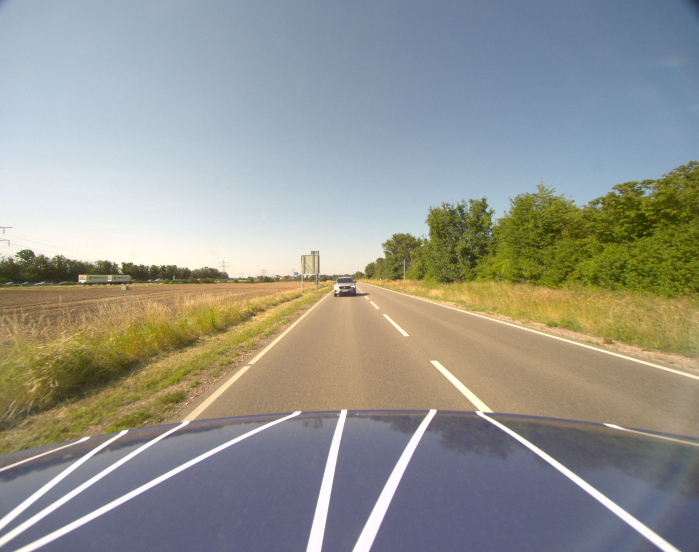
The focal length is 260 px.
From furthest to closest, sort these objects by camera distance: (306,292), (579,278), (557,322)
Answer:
1. (306,292)
2. (579,278)
3. (557,322)

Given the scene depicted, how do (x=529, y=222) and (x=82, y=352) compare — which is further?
(x=529, y=222)

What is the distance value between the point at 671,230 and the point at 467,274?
12.7m

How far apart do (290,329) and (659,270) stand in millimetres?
11372

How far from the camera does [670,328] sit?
6.32m

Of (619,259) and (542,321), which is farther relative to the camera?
(619,259)

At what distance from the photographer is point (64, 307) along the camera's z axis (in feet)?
66.7

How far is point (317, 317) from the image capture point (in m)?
11.2

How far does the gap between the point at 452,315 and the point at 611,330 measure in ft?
16.0

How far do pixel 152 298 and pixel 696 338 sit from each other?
3373 cm

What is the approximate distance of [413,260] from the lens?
40.9 meters

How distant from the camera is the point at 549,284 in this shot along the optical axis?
12.5 meters

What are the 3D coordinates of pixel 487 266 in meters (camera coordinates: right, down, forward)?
(9.76, -0.63, 18.84)

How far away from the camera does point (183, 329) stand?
7826 mm

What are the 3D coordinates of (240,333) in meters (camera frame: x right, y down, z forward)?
(-3.67, 1.95, 8.77)

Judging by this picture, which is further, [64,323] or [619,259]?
[64,323]

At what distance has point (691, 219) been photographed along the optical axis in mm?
8032

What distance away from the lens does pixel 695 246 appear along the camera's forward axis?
7.79m

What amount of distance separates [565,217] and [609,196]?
8.73 feet

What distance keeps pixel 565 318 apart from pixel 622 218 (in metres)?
5.49

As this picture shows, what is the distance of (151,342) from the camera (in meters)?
5.93

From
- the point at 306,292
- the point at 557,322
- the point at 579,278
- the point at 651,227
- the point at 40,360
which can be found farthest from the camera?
the point at 306,292

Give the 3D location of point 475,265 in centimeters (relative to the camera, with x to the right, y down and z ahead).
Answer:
(1029, -83, 2176)
